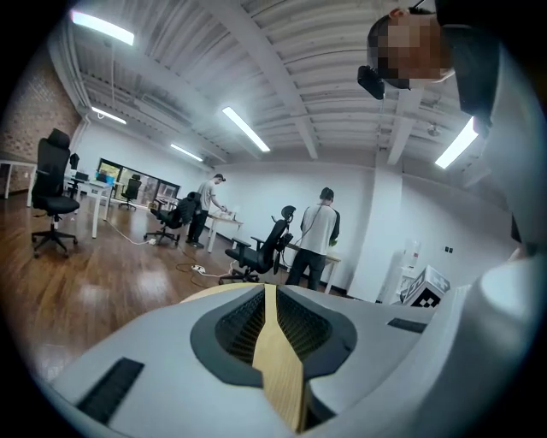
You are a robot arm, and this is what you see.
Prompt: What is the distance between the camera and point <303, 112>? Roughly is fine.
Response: Approximately 175 centimetres.

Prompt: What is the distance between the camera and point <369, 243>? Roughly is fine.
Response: Approximately 194 centimetres.

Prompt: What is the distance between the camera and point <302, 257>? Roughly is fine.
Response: Approximately 146 centimetres.

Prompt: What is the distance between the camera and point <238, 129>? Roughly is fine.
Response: Approximately 266 centimetres.

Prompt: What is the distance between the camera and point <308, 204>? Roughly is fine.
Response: Approximately 278 centimetres.

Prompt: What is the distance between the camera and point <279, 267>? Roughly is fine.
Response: Approximately 285 centimetres.

